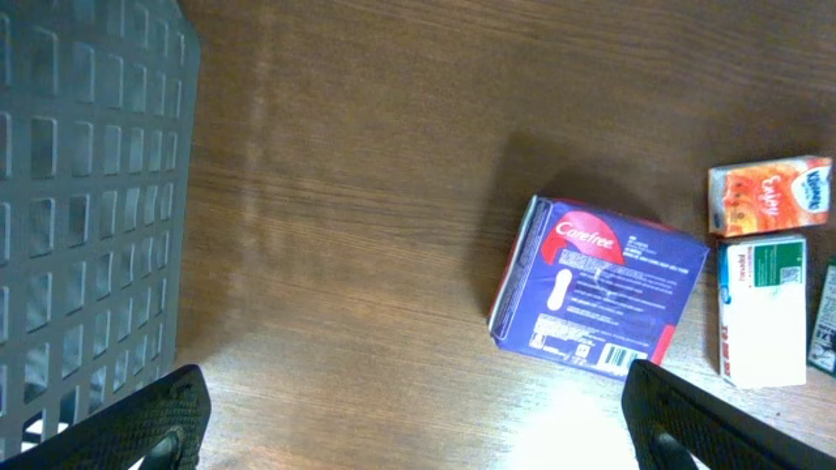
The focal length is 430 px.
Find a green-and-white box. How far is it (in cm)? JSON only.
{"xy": [762, 276], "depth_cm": 32.9}
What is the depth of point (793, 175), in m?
0.314
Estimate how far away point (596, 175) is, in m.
0.345
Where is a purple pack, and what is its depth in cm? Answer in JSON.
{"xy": [602, 272], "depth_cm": 29.9}
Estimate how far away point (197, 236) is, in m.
0.361
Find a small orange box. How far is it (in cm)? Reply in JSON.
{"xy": [767, 195], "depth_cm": 31.7}
